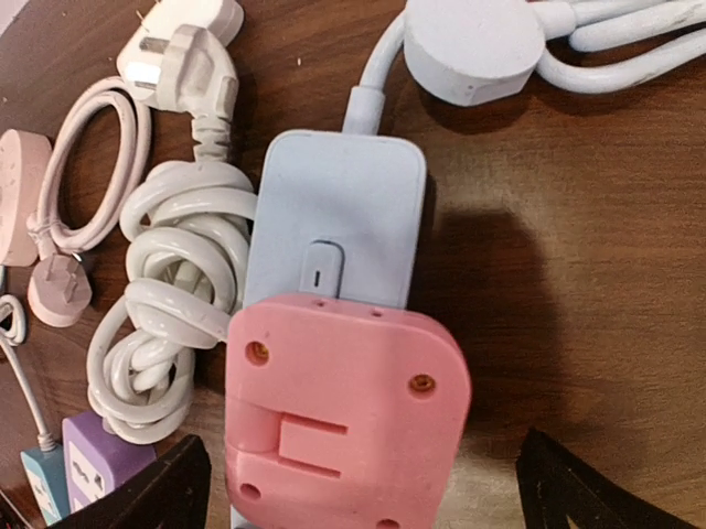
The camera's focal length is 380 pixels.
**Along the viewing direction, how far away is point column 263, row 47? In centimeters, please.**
I'd say 13.7 cm.

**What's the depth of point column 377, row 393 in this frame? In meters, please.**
Approximately 0.073 m.

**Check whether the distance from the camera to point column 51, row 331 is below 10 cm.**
Nope

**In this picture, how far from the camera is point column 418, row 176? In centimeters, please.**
8.9 cm or so.

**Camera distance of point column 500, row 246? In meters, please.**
Its depth is about 0.108 m.

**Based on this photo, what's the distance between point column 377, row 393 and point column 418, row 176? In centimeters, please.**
Estimated: 5.1 cm.

